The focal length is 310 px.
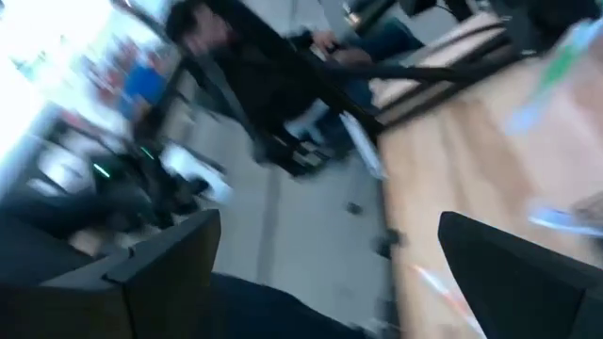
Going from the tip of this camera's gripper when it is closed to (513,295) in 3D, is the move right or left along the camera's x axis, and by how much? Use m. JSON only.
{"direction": "right", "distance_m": 0.041}

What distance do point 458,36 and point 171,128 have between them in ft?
12.341

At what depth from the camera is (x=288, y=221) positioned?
7.390 ft

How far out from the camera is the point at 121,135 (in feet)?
10.311

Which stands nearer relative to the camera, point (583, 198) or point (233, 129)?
point (583, 198)

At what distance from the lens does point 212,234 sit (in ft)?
0.324

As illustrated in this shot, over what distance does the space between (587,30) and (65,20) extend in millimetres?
4311

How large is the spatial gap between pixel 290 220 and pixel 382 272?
171.5 centimetres

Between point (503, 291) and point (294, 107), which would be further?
point (294, 107)

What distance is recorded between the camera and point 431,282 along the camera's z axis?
486mm

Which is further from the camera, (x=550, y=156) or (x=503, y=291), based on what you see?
(x=550, y=156)

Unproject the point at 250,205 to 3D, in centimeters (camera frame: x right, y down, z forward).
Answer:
(-46.8, 31.6, 278.2)

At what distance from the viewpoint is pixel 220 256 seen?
2771 mm

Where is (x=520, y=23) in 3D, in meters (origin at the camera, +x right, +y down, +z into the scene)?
(0.378, -0.256, 0.524)

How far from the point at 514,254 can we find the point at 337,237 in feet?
5.936

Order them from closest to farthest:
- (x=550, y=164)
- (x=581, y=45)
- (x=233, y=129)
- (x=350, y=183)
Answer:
(x=550, y=164) → (x=581, y=45) → (x=350, y=183) → (x=233, y=129)

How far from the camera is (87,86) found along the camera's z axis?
3.284 metres

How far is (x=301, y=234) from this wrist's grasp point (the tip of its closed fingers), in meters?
2.018

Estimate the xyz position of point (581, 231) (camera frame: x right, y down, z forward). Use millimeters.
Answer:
(257, 55, 278)

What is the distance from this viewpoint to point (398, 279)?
20.82 inches

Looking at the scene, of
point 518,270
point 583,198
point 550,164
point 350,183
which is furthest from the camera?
point 350,183

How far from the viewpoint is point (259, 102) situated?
1.122 meters

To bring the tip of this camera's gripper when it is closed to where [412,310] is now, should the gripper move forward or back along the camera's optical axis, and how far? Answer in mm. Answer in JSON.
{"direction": "forward", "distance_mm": 379}

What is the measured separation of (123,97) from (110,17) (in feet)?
3.031

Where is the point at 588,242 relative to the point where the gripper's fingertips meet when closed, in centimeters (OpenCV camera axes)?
(33.8, 6.8, 26.0)

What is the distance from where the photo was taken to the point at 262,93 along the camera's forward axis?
110.3 cm

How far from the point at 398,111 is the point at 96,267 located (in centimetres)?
68.6
